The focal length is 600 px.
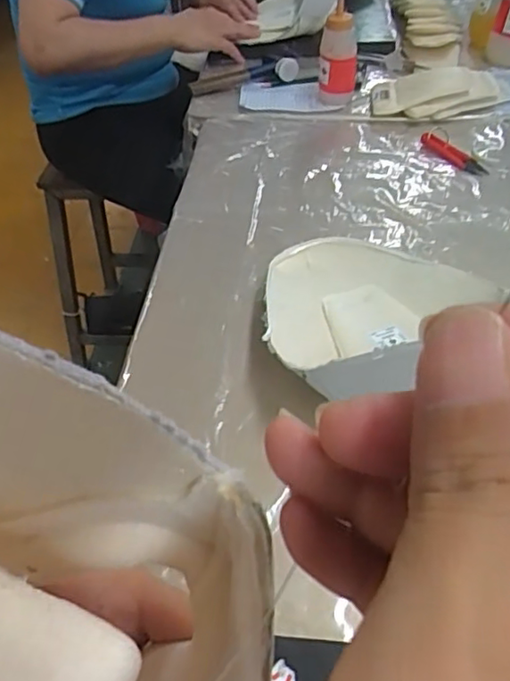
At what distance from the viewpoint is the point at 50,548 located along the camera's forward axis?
174 mm

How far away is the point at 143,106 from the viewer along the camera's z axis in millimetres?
1017

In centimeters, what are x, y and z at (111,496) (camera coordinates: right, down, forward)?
(-3.8, 4.1, 16.0)

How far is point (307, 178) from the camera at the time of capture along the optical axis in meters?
0.708

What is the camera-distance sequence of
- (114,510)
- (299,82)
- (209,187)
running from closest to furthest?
1. (114,510)
2. (209,187)
3. (299,82)

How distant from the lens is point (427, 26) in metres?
0.944

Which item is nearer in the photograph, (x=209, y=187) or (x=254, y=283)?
(x=254, y=283)

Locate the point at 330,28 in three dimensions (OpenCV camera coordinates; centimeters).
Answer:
(10.0, -41.5, 78.0)

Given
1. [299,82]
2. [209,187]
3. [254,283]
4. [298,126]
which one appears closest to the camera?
[254,283]

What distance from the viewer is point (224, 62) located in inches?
37.06

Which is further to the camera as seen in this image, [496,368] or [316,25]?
[316,25]

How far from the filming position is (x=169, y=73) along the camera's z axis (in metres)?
1.098

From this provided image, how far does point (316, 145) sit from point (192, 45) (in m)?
0.302

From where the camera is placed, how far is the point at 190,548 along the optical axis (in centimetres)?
17.6

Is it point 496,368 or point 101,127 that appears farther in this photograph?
point 101,127

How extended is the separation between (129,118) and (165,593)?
0.970 m

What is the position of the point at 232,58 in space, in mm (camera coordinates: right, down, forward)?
(-36, -451, 943)

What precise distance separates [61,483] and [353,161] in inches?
25.72

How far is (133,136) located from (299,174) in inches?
17.61

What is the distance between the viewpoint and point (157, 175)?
100.0cm

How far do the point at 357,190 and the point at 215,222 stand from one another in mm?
170

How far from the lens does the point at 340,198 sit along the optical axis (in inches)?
26.03
